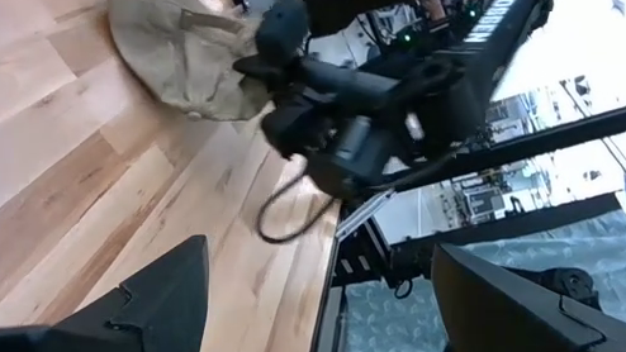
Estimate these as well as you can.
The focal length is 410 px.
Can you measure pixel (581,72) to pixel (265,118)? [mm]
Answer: 4974 millimeters
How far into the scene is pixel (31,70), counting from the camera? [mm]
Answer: 316 millimeters
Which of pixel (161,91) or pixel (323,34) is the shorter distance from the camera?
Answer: pixel (161,91)
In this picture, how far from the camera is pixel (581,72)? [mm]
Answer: 4370 millimeters
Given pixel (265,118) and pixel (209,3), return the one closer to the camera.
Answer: pixel (265,118)
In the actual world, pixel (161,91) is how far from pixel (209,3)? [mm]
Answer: 235 millimeters
